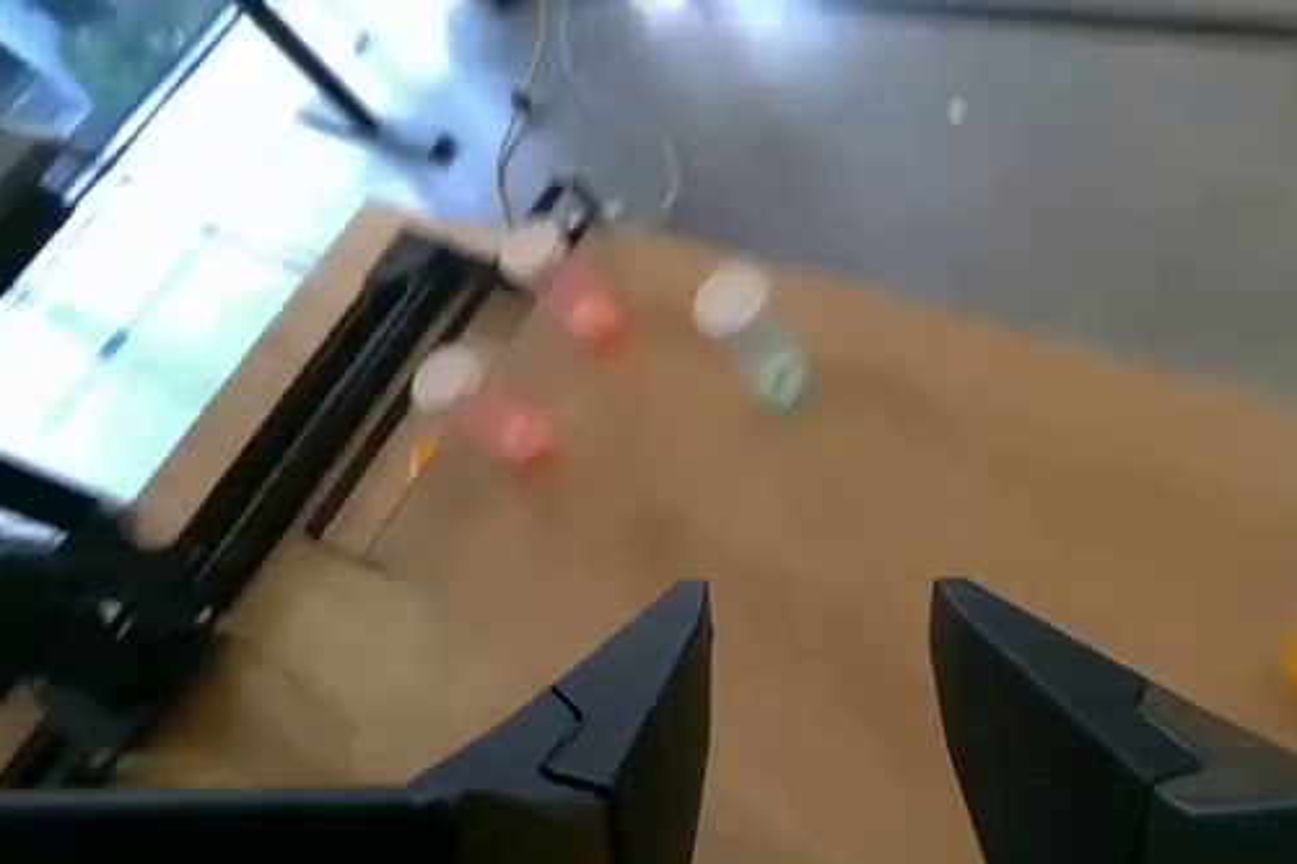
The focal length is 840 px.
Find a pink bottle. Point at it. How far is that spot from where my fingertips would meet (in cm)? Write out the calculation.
Where the fingertips would meet: pixel (837, 611), depth ≈ 10.9 cm
Pink bottle: pixel (559, 273), depth ≈ 34.9 cm
Ahead = object depth - fingertip depth = 34.9 - 10.9 = 24.0 cm
Right of the fingertips ≈ -9.2 cm
Down from the fingertips ≈ -9.9 cm
Distance = sqrt(ahead^2 + right^2 + down^2) = sqrt(24.0^2 + (-9.2)^2 + (-9.9)^2) = 27.5 cm
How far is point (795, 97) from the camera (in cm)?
195.0
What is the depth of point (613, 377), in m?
0.377
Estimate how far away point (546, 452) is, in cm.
36.8
